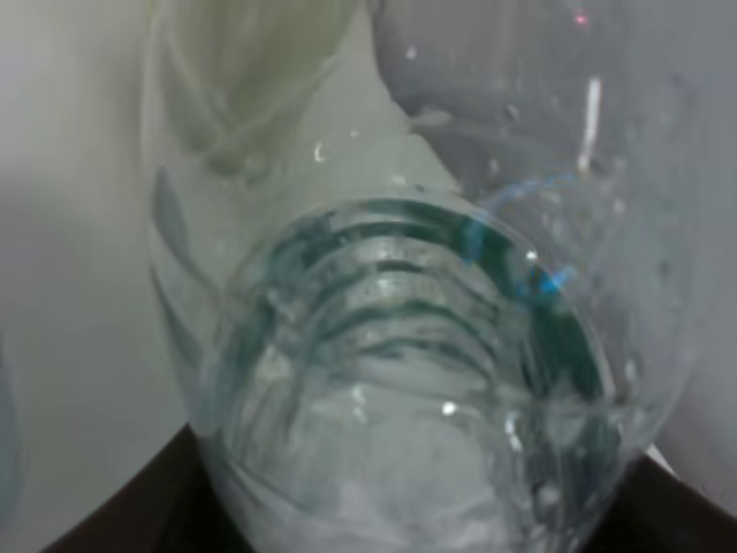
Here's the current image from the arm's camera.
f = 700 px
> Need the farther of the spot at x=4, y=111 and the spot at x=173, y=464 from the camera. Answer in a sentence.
The spot at x=4, y=111 is the more distant one.
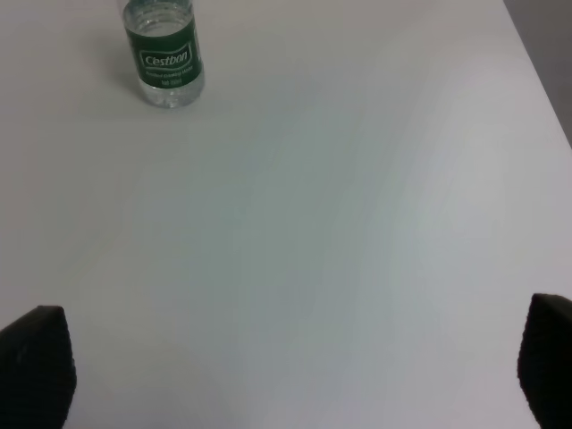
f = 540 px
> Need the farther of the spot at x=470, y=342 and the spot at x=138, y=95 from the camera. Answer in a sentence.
The spot at x=138, y=95 is the more distant one.
